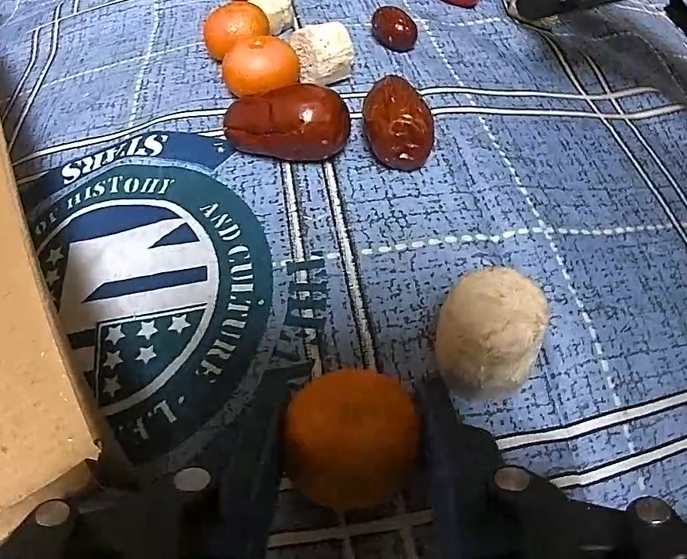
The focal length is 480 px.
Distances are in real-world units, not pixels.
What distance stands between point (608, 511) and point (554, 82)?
21.6 cm

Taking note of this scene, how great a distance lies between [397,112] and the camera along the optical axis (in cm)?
16.0

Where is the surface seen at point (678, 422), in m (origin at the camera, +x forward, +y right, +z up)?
(0.118, 0.105, -0.046)

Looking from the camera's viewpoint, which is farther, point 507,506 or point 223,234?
point 223,234

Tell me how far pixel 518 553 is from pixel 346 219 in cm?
12.2

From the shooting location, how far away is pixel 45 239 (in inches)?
6.22

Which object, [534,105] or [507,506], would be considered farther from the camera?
[534,105]

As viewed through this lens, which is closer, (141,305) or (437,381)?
(437,381)

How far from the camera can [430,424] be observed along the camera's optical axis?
9.9 centimetres

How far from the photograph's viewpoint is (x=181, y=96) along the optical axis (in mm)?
201

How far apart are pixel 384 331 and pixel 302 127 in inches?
2.95

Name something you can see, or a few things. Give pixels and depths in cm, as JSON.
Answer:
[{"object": "near-edge orange", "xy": [352, 436], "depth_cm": 9.7}]

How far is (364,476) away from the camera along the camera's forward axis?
0.097 meters

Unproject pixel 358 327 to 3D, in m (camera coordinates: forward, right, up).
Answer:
(0.140, 0.005, -0.014)

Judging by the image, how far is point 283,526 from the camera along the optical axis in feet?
0.351

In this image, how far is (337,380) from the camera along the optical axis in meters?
0.109

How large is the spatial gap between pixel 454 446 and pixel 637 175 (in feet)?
0.530

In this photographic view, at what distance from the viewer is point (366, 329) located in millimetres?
140
